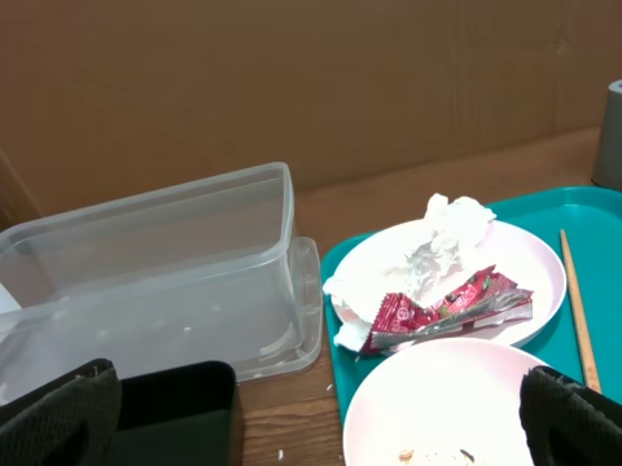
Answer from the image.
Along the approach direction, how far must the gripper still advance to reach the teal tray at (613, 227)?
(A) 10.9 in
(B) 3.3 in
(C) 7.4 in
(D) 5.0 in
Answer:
A
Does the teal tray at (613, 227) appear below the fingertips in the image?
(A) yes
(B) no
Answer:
B
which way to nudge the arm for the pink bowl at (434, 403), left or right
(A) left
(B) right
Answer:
B
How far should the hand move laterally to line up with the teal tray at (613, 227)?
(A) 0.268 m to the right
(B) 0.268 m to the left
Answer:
A
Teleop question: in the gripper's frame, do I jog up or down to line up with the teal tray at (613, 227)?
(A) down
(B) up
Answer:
A
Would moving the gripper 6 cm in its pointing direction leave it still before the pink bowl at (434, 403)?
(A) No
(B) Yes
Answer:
B
